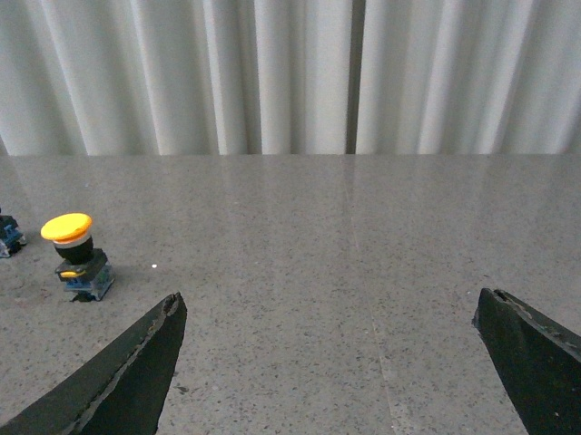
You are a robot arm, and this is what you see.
Tell me the distance from the viewpoint to the spot at pixel (274, 114). Measure in inches.

26.0 inches.

Depth reading at the spot at pixel (71, 15) in inches?

23.2 inches.

What's the as-the-crow-flies distance from the spot at pixel (562, 235) to the spot at pixel (76, 224) in inches?

20.8 inches.

Distance, the spot at pixel (274, 114) to the spot at pixel (16, 228) in inches?

17.0 inches.

please estimate depth for the spot at pixel (76, 224)
Measure in inches.

12.3 inches.

What's the camera's distance to the spot at pixel (112, 408) in inches?

2.6 inches.

Tell me how far into the scene the spot at pixel (562, 235) sits, measured from the camera. Measure in inches.

17.0 inches.

Give the depth of the spot at pixel (163, 223) relative to the camera. Measure in inches.

18.3 inches.

